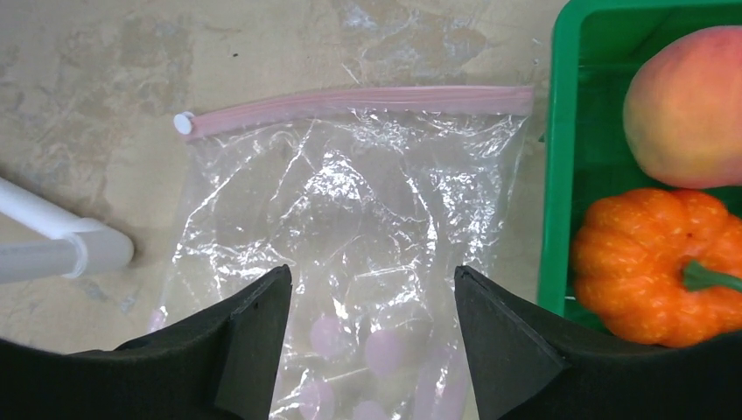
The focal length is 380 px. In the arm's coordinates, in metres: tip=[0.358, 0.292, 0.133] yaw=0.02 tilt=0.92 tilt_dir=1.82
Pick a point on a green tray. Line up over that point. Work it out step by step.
Green tray: at (612, 32)
Where the gripper would land: (422, 265)
Offset right in the image ≈ 0.106 m
Offset up in the image ≈ 0.121 m
Image right, in the arm's axes = (cos(yaw), sin(yaw)) = (cos(0.02), sin(0.02)) = (1.000, 0.020)
Image up, in the arm's axes = (-sin(yaw), cos(yaw)) = (-0.020, 1.000)
Move = offset right · image right + offset up · image up = 0.106 · (1.000, 0.020) + 0.121 · (-0.020, 1.000) = (0.104, 0.123) m
Goal = tip + move = (0.358, 0.292) + (0.104, 0.123) = (0.462, 0.415) m
Length of the move = √(0.104² + 0.123²) = 0.161 m
Lined up to begin with (within 0.02 m)? 0.161 ≥ 0.02, so no
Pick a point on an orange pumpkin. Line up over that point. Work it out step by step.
Orange pumpkin: at (655, 257)
Where the gripper would land: (422, 265)
Offset right in the image ≈ 0.119 m
Offset up in the image ≈ 0.008 m
Image right, in the arm's axes = (cos(yaw), sin(yaw)) = (cos(0.02), sin(0.02)) = (1.000, 0.020)
Image up, in the arm's axes = (-sin(yaw), cos(yaw)) = (-0.020, 1.000)
Move = offset right · image right + offset up · image up = 0.119 · (1.000, 0.020) + 0.008 · (-0.020, 1.000) = (0.119, 0.010) m
Goal = tip + move = (0.358, 0.292) + (0.119, 0.010) = (0.477, 0.302) m
Length of the move = √(0.119² + 0.010²) = 0.119 m
Lined up to begin with (within 0.02 m)? 0.119 ≥ 0.02, so no
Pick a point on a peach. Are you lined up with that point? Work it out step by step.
Peach: at (683, 96)
Where the gripper would land: (422, 265)
Offset right in the image ≈ 0.127 m
Offset up in the image ≈ 0.077 m
Image right, in the arm's axes = (cos(yaw), sin(yaw)) = (cos(0.02), sin(0.02)) = (1.000, 0.020)
Image up, in the arm's axes = (-sin(yaw), cos(yaw)) = (-0.020, 1.000)
Move = offset right · image right + offset up · image up = 0.127 · (1.000, 0.020) + 0.077 · (-0.020, 1.000) = (0.125, 0.080) m
Goal = tip + move = (0.358, 0.292) + (0.125, 0.080) = (0.483, 0.372) m
Length of the move = √(0.125² + 0.080²) = 0.148 m
Lined up (within 0.02 m)? 0.148 ≥ 0.02, so no
